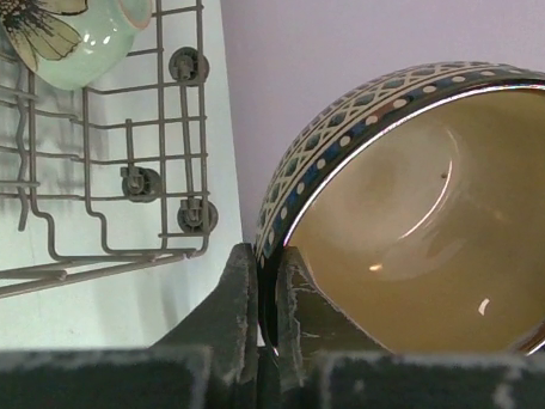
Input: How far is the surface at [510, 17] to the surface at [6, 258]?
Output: about 673 millimeters
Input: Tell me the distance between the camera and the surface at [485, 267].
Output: about 177 millimeters
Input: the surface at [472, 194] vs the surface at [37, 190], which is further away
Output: the surface at [37, 190]
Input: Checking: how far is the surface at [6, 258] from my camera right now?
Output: about 327 millimeters
